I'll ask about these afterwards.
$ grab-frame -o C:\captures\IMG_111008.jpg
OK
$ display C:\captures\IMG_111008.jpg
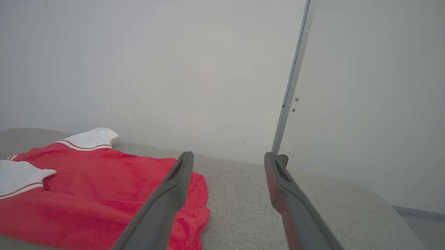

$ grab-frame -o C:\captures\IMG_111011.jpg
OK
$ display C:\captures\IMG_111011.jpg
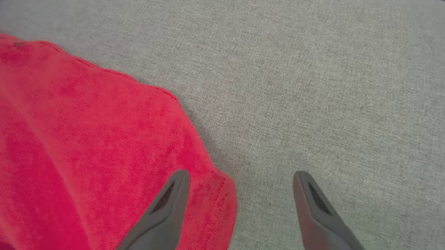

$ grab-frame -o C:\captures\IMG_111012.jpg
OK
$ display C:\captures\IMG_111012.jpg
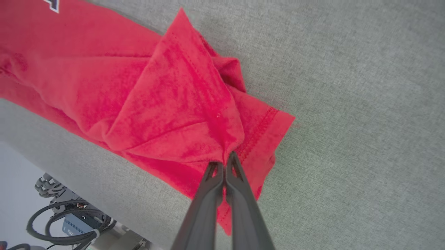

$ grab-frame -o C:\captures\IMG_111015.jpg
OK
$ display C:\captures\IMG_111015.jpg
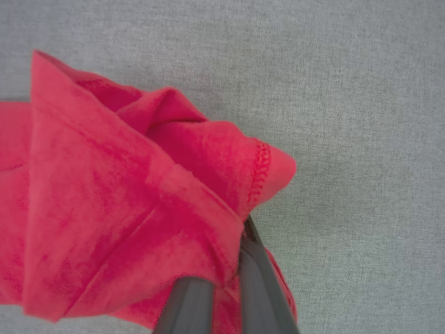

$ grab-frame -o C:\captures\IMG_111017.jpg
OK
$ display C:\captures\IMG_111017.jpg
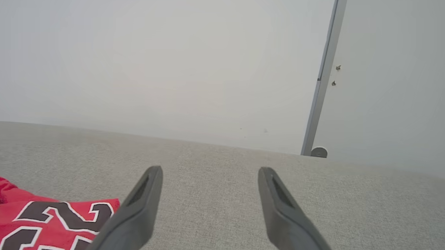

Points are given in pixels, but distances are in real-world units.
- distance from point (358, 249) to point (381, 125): 20 inches
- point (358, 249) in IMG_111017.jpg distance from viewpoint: 9 inches
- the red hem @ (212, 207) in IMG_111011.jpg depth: 6 inches
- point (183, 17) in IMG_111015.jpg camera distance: 6 inches
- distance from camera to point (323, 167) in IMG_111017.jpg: 15 inches
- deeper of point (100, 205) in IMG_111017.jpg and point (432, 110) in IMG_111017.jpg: point (432, 110) in IMG_111017.jpg
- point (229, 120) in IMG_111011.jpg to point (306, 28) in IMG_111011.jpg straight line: 4 inches
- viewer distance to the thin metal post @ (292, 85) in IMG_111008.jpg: 22 inches
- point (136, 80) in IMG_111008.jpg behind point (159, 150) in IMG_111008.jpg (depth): 6 inches
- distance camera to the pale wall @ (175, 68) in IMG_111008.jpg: 23 inches
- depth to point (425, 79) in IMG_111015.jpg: 6 inches
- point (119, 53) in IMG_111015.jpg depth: 6 inches
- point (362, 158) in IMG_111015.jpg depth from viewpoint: 6 inches
